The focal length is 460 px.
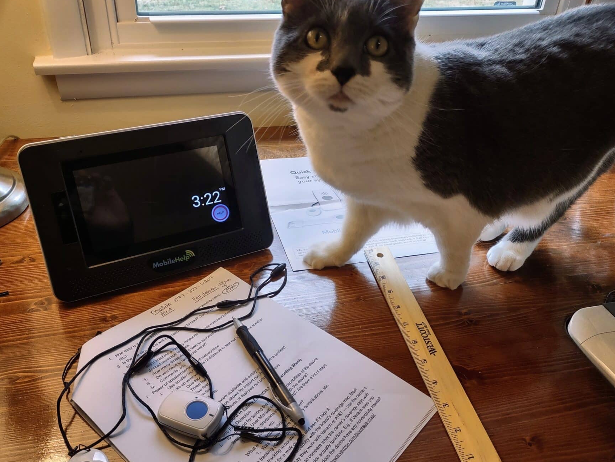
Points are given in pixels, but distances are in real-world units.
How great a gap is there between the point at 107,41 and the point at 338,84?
0.76m

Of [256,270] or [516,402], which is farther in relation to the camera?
[256,270]

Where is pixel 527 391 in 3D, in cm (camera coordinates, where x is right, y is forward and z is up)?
(30, 62, -22)

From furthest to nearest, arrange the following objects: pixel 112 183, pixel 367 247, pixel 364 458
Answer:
1. pixel 367 247
2. pixel 112 183
3. pixel 364 458

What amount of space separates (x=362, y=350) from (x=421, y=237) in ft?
1.11

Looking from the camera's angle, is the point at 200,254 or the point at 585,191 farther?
the point at 585,191

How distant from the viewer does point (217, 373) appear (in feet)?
2.00

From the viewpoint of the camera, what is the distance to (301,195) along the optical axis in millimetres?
1018

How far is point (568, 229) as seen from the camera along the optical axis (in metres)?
0.97

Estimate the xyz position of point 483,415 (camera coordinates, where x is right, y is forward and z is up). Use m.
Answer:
(0.22, 0.58, -0.23)

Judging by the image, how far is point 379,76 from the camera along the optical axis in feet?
1.96

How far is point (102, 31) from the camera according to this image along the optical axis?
1.06 m

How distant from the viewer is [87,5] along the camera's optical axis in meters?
1.02

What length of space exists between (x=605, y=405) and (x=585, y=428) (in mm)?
57

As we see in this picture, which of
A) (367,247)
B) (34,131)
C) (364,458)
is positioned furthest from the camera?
(34,131)

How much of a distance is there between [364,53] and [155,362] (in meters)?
0.50

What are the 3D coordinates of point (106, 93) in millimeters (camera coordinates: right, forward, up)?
(-484, 1093, 330)

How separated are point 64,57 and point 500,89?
92cm

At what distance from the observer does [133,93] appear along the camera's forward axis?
1112 millimetres

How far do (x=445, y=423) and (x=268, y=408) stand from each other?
0.22 metres

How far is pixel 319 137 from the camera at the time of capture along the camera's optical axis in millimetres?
712

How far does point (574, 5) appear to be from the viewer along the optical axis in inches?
52.0

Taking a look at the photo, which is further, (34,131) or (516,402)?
(34,131)
